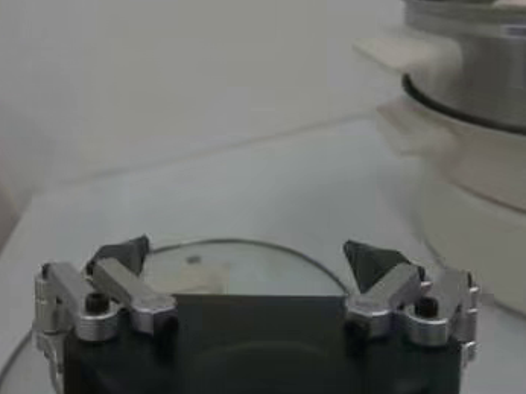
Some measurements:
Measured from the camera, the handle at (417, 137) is 353 mm away.
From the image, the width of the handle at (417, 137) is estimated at 36 mm.
